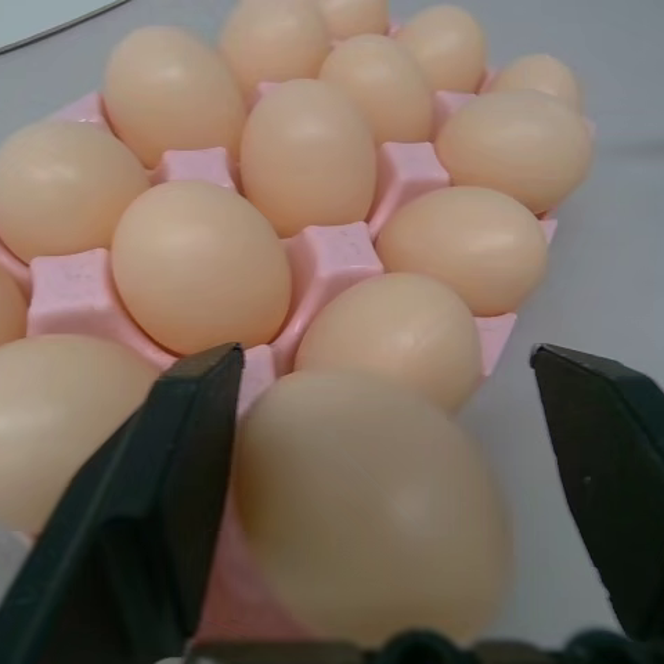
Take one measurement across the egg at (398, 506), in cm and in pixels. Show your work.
True span ≈ 4.3 cm
Opposite edges: (239, 511), (502, 503)
Span in the image = √((502 − 239)² + (511 − 503)²) = 263 px
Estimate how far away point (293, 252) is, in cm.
14.0
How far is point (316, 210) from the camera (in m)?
0.145
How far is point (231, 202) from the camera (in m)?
0.124
